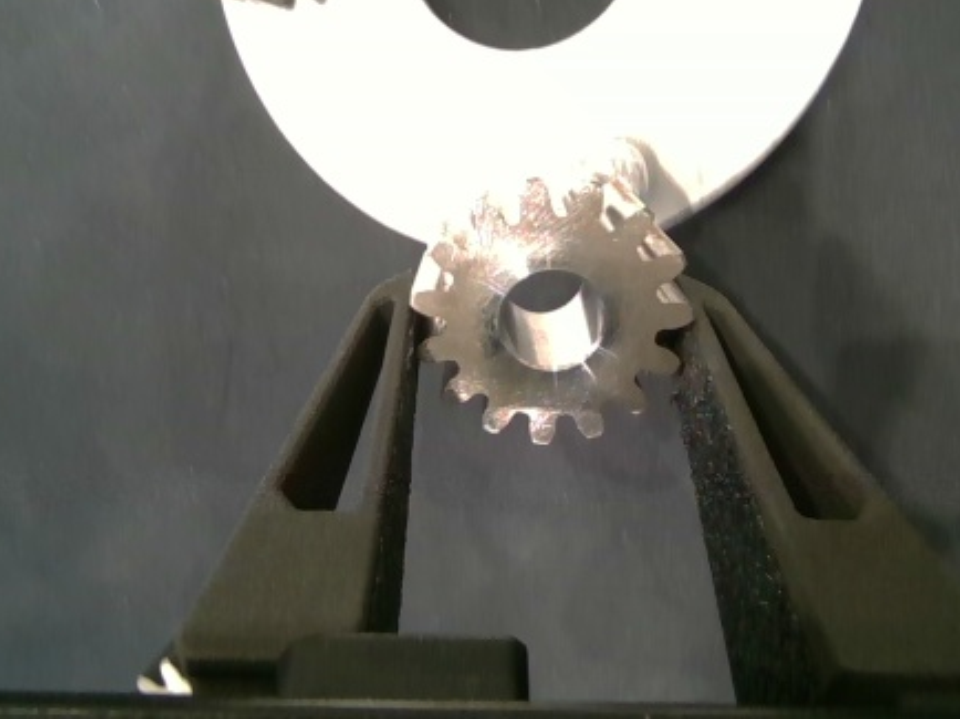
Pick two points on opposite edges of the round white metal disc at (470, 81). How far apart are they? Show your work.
Real size ≈ 12.0 cm
Endpoints: (253, 81), (819, 81)
Size in pixels = 819 - 253 = 566 px
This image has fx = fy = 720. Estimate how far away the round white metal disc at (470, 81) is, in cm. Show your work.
Distance from the camera = focal length · real size / size in pixels = 720 · 12.0 / 566 = 15.3 cm
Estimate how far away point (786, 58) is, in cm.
14.2
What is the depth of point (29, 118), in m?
0.187
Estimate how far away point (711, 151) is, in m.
0.150
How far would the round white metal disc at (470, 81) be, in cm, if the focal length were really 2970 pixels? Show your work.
Distance from the camera = focal length · real size / size in pixels = 2970 · 12.0 / 566 = 63.0 cm
